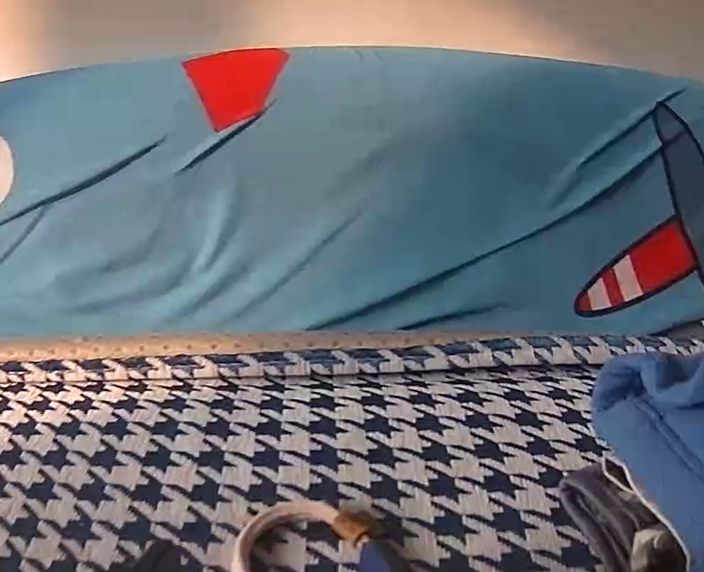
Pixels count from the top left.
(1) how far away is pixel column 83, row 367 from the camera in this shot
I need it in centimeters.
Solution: I'd say 33.8 centimeters.
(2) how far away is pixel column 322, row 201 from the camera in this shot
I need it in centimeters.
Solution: I'd say 37.0 centimeters.
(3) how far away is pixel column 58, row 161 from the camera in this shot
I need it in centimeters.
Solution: I'd say 35.4 centimeters.
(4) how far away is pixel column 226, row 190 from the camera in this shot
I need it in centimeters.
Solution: I'd say 36.5 centimeters.
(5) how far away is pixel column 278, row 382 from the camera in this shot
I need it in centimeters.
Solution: I'd say 33.7 centimeters.
